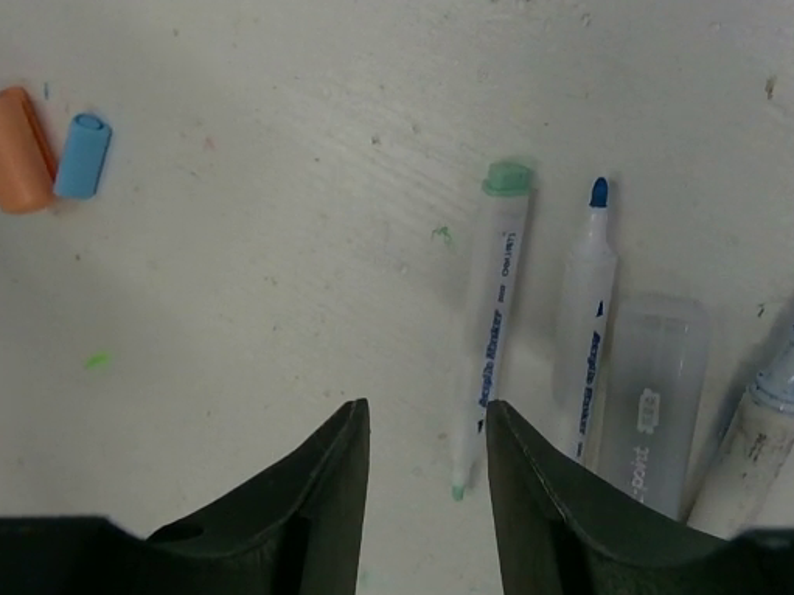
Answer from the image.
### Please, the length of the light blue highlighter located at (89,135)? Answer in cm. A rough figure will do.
3 cm, roughly.

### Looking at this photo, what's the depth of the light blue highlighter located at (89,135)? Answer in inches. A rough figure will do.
It's 8 in away.

